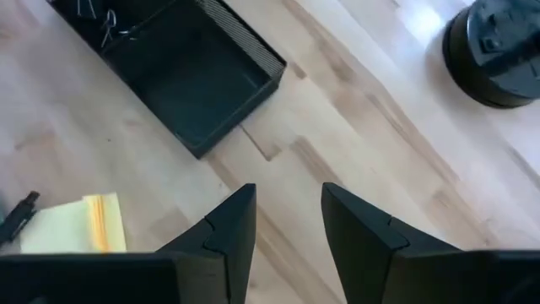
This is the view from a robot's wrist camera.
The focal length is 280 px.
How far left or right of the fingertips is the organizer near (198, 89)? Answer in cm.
Estimate: 7.9 centimeters left.
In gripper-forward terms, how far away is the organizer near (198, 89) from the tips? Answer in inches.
It's 6.8 inches.
